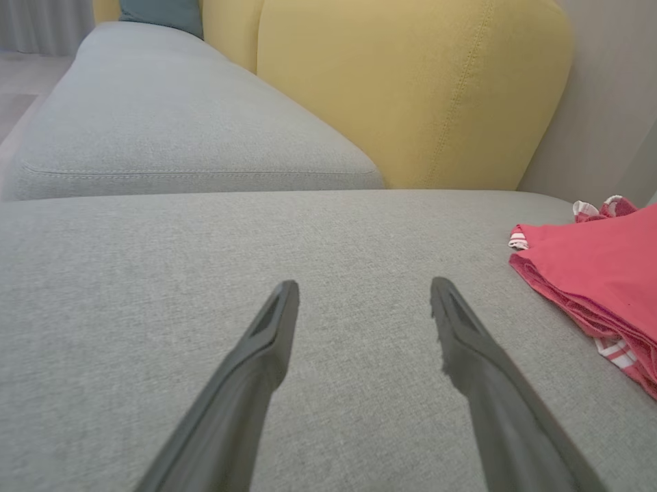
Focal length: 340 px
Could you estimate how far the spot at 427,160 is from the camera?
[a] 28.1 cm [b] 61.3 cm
b

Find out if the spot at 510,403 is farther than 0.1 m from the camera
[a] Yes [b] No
b

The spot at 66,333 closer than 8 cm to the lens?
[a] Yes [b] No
b

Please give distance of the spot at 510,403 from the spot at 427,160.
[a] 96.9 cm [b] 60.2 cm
b

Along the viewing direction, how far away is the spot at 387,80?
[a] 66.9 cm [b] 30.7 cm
a

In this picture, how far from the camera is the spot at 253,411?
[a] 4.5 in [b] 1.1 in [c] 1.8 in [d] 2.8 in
d

